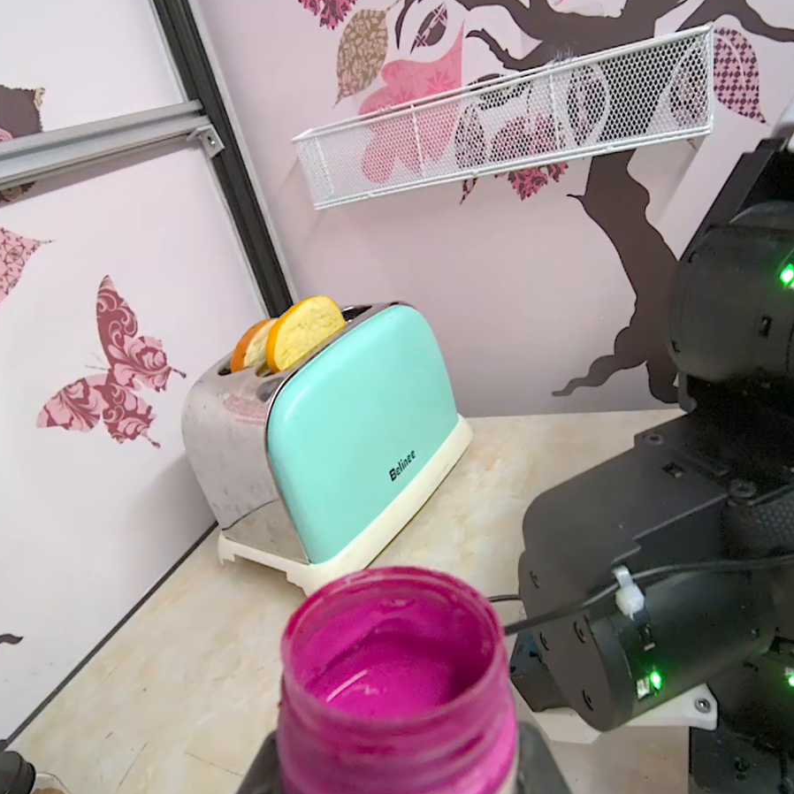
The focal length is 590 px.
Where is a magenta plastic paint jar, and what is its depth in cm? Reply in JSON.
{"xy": [399, 743], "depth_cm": 6.5}
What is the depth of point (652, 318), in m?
0.687
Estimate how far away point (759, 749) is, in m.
0.230
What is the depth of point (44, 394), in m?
0.607
